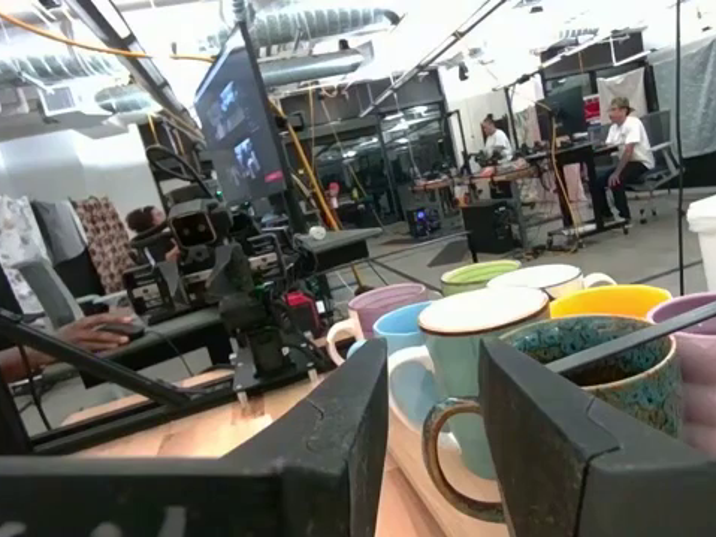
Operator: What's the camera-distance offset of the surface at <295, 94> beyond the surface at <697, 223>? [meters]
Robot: Just about 3.10m.
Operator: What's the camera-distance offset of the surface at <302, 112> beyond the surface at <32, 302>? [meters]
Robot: Just about 2.70m.
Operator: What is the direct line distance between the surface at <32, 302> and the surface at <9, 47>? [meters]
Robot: Roughly 2.64m in a straight line.
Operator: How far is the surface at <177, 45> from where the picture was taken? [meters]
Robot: That's 4.27m.
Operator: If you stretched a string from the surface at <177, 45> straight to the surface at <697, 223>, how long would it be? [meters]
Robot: 4.13m or so.
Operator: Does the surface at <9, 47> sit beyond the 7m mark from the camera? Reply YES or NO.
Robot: NO.
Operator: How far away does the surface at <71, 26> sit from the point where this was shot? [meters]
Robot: Estimated at 3.80m.
